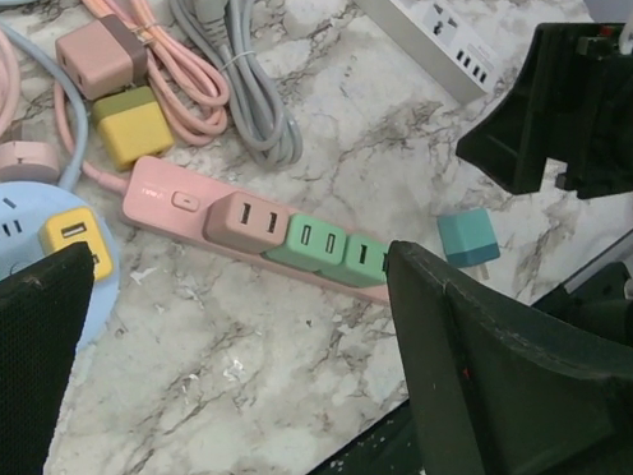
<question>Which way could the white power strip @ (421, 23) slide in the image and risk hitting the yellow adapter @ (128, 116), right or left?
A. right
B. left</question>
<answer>B</answer>
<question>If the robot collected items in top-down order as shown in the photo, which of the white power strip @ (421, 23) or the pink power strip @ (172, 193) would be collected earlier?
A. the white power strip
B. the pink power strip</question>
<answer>A</answer>
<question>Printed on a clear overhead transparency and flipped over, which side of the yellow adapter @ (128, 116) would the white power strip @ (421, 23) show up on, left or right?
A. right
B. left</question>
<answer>B</answer>
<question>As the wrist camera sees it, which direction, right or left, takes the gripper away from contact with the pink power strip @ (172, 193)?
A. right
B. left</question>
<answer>A</answer>
